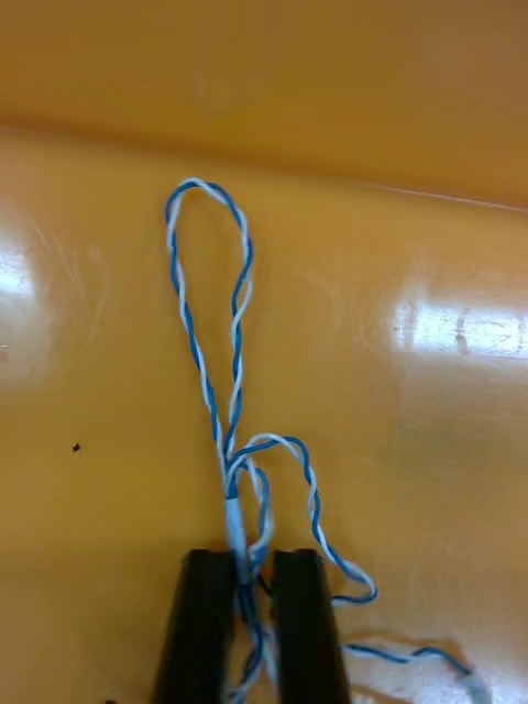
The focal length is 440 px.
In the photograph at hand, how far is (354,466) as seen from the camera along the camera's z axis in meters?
0.111

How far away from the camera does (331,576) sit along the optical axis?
110mm

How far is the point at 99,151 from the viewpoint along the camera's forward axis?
102 millimetres

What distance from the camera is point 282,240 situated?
0.353ft

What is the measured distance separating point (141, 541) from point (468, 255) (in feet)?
0.362

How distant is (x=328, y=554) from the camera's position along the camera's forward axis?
0.110m

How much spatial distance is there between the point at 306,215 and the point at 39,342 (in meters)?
0.071

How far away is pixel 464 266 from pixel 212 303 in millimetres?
67

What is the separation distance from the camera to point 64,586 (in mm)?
103

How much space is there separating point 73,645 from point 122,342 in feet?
0.242

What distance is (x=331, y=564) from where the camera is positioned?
110 millimetres

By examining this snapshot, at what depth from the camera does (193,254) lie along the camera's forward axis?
10.5 cm

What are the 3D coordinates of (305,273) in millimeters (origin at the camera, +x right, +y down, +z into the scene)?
(13, -20, 108)

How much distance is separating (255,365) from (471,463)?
63 mm

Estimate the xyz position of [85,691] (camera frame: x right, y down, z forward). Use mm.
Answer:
(-41, 82, 104)

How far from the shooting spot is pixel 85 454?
0.103 meters

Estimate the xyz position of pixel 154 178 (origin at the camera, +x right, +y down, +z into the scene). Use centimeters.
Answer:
(-2.4, -4.2, 10.4)

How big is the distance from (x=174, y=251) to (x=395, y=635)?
0.114 meters
